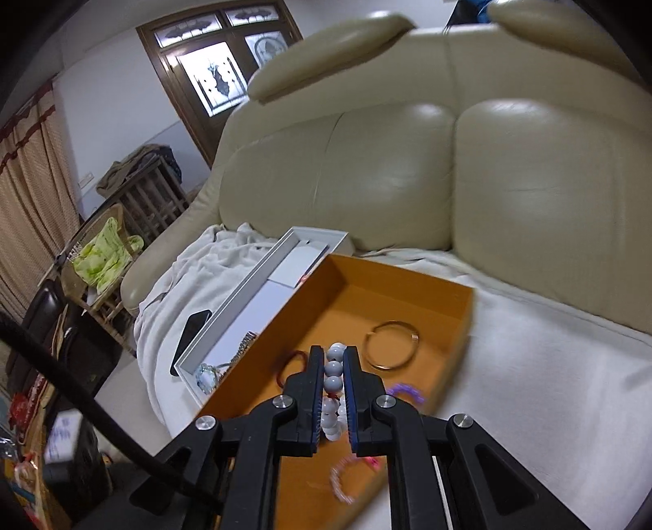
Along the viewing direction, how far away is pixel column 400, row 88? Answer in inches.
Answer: 14.0 inches
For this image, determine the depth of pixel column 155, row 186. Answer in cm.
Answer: 145.9 centimetres
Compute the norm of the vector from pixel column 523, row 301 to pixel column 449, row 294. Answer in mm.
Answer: 121 millimetres
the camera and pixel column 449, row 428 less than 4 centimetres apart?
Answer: no
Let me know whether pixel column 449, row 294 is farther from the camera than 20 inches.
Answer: no
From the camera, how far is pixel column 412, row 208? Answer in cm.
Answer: 35.4 centimetres
